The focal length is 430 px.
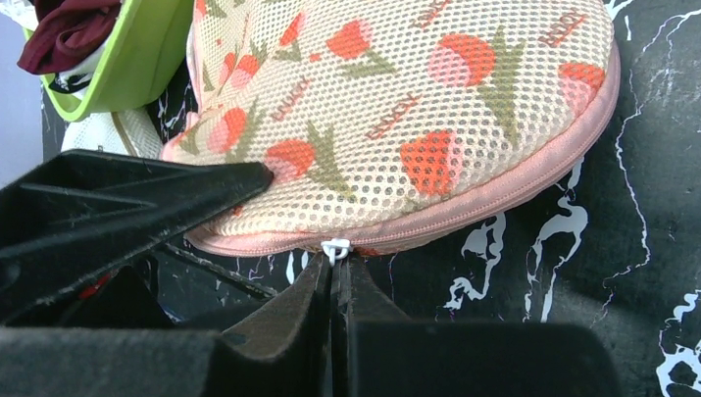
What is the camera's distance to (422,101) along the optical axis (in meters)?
0.146

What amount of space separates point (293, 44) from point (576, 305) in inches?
7.40

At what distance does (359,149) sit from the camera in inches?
5.65

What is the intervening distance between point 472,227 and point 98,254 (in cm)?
18.5

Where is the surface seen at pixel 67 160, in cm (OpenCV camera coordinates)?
(-10.3, -1.4, 15.5)

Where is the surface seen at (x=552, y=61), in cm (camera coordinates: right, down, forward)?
(6.8, -4.6, 14.2)

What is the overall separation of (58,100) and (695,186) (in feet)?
1.605

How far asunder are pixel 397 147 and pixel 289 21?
11.8cm

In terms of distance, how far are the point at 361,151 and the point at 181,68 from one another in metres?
0.333

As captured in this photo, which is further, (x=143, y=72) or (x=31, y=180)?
(x=143, y=72)

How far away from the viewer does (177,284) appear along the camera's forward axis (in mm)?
452

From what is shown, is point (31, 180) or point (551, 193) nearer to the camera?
point (31, 180)

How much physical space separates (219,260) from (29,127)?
0.531m

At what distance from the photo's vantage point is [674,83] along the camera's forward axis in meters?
0.179

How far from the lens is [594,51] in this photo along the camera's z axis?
14.2 centimetres

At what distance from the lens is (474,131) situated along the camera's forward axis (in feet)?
0.435

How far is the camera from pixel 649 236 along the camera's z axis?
0.616 feet

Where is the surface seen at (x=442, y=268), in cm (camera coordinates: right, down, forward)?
(5.6, 4.2, 25.4)

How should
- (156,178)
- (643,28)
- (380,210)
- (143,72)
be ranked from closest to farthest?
(380,210) < (156,178) < (643,28) < (143,72)

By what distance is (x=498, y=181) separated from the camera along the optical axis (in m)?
0.132

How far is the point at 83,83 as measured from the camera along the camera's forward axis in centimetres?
37.5

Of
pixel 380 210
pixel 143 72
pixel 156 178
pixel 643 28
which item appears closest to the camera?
pixel 380 210

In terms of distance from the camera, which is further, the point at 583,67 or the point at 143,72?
the point at 143,72
